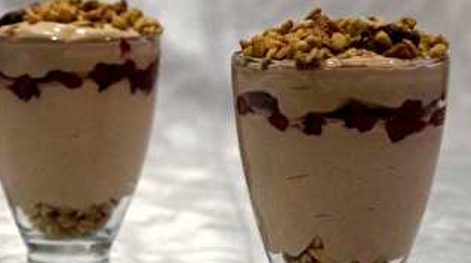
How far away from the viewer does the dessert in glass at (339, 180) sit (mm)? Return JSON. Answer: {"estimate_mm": 647}
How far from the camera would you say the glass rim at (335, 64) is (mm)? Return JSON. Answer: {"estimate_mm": 633}
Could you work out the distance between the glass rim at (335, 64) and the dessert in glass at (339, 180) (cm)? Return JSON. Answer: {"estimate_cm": 3.9}
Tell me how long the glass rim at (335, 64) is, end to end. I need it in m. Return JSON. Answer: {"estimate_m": 0.069}
